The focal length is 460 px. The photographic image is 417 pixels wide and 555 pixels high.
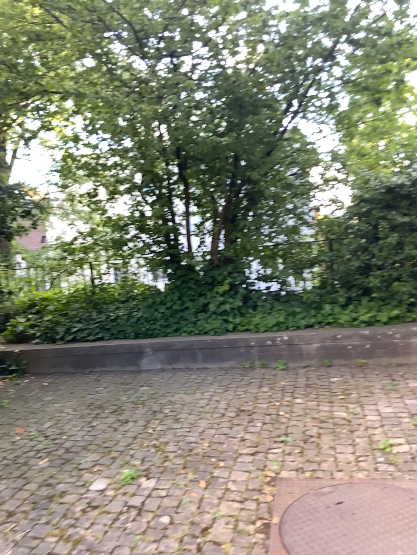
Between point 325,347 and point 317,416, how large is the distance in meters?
1.41

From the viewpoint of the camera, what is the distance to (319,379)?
4.25 meters

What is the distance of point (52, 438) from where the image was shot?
11.0ft

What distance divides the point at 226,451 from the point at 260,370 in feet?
5.81

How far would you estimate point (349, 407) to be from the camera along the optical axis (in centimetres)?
351

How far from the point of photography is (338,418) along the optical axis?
11.0 feet

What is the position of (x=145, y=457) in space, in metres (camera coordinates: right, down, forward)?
(-0.40, 1.20, 2.95)

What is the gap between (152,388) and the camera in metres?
4.36

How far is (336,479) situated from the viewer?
8.30 ft

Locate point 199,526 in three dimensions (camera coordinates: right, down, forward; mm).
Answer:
(-37, 1219, 2184)

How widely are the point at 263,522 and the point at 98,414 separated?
1.99 m

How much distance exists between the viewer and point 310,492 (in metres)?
2.42

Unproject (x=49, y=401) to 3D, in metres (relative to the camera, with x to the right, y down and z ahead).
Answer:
(-1.44, 1.19, 4.19)

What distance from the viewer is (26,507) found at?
95.4 inches

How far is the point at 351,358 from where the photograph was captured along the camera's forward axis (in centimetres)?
455

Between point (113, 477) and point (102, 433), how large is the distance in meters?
0.70
